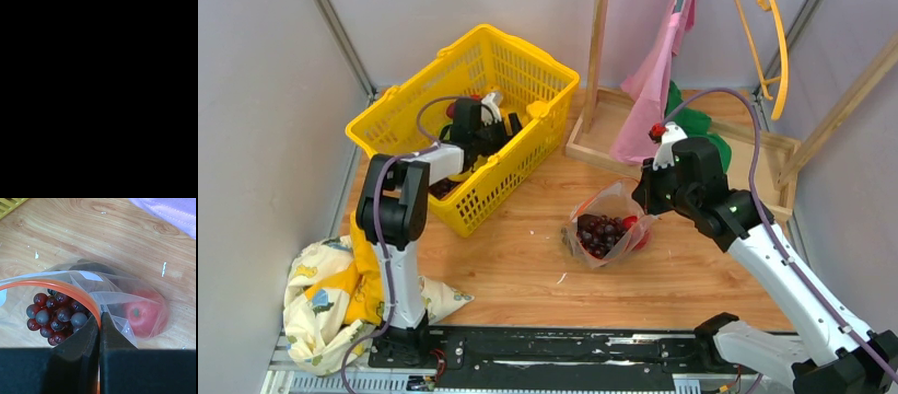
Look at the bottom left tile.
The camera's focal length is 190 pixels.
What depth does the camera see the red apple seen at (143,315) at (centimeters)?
Along the camera's viewing axis, the red apple seen at (143,315) is 30.3 cm out.
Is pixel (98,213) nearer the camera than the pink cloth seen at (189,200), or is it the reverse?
Comparing how far pixel (98,213) and the pink cloth seen at (189,200) are from the camera, the nearer is the pink cloth seen at (189,200).
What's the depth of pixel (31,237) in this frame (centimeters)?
In camera coordinates, pixel (31,237) has a depth of 40.1 cm.
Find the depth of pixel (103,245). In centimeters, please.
In camera coordinates, pixel (103,245) has a depth of 35.9 cm.
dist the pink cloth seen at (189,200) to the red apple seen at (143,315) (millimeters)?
The distance separating the pink cloth seen at (189,200) and the red apple seen at (143,315) is roughly 207 mm.
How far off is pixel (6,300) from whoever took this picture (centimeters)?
Pixel (6,300) has a depth from the camera of 41.3 cm.
